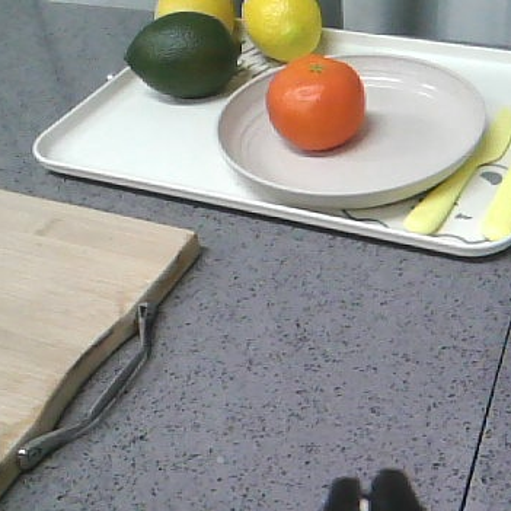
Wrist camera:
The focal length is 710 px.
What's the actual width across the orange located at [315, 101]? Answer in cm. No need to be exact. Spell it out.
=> Seven centimetres
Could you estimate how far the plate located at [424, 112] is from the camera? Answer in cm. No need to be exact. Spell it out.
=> Fifty-eight centimetres
